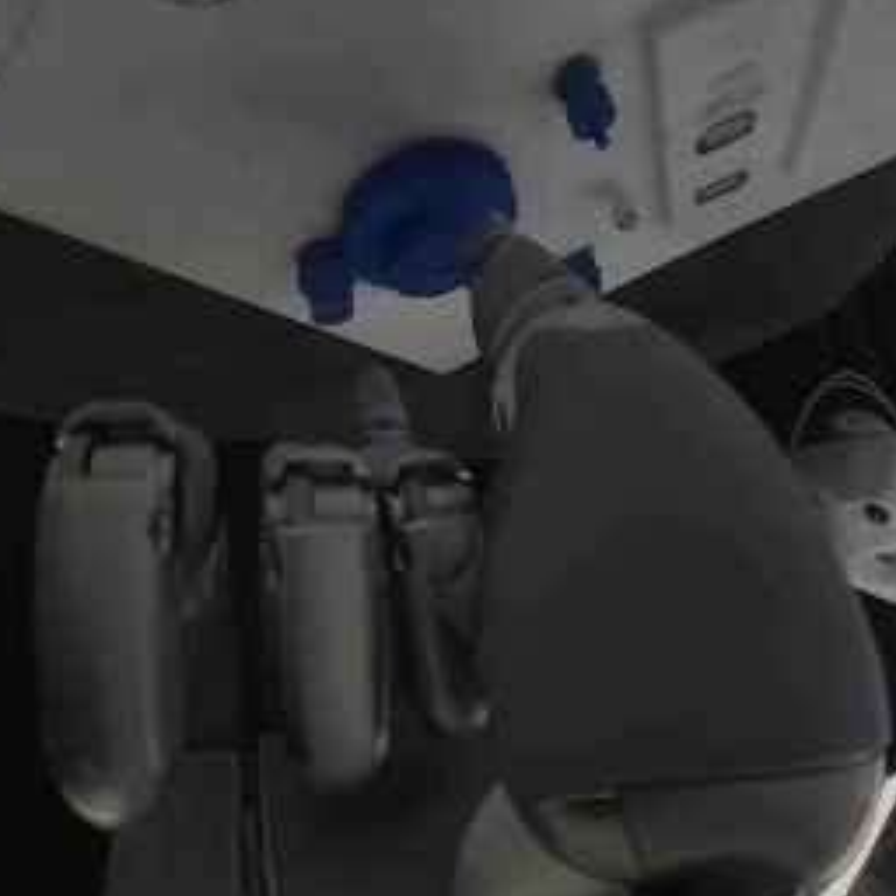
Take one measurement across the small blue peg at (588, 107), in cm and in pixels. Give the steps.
Real span ≈ 2.4 cm
Opposite edges: (570, 58), (604, 150)
Apparent span = √((604 - 570)² + (150 - 58)²) = 98 px
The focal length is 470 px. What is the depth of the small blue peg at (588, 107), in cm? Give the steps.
Depth = focal length · real span / apparent span = 470 · 2.4 / 98 = 11.5 cm
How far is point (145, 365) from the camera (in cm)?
18.4
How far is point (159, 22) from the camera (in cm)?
7.0
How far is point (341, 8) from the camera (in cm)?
8.6
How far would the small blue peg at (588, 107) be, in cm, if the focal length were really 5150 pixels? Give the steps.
Depth = focal length · real span / apparent span = 5150 · 2.4 / 98 = 126.1 cm
